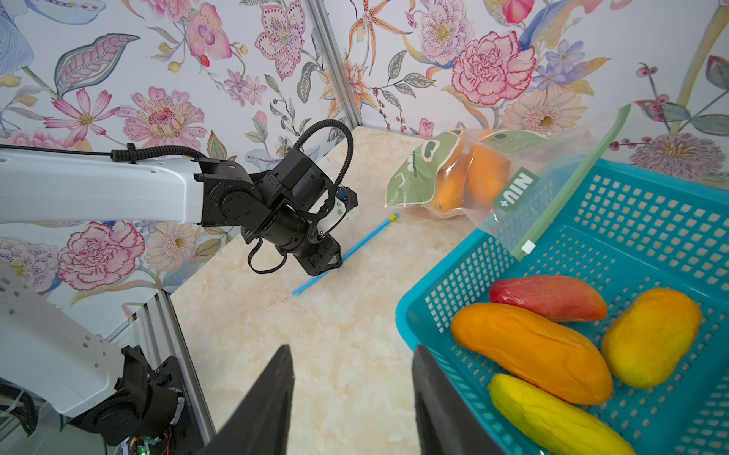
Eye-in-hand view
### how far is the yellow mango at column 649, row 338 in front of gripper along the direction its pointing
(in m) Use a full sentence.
The approach depth from the fingertips to the yellow mango at column 649, row 338 is about 0.120 m.

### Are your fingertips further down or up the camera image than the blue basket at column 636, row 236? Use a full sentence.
The fingertips are further down in the camera image.

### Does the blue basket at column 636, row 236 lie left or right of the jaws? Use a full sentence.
The side of the gripper that the blue basket is on is the right.

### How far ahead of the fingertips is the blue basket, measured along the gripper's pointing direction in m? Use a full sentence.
Looking down the gripper's axis, the fingertips are behind the blue basket by 0.231 m.

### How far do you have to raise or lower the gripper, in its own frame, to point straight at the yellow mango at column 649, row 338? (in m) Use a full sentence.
The TCP, moving up or down in the gripper frame to center on the yellow mango at column 649, row 338, needs to go 0.130 m down.

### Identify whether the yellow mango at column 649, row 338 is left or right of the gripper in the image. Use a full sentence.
Relative to the end effector, the yellow mango at column 649, row 338 falls on the right.

